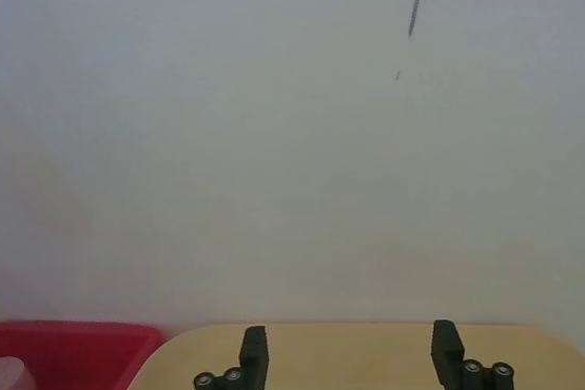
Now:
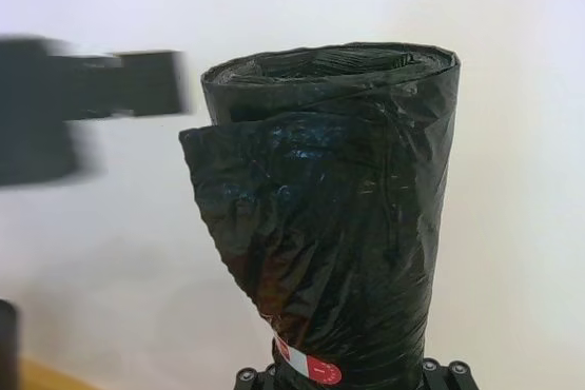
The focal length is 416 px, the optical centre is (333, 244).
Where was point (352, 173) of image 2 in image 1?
moved
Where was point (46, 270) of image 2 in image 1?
out of view
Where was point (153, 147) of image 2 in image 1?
out of view
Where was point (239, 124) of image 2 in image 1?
moved
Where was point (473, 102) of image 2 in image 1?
out of view
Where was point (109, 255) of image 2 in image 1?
out of view
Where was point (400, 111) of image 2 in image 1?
out of view
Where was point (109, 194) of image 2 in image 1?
out of view
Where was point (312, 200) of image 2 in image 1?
out of view
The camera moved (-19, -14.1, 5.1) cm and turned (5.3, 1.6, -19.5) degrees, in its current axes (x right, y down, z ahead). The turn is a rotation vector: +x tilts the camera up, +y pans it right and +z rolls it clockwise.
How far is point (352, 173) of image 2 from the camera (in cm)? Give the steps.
Match in image 1: it moved, so can't triangulate
Depth ≈ 7.5 cm
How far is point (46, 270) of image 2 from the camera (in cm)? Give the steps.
Match in image 1: out of view, so can't triangulate
Depth ≈ 30.7 cm
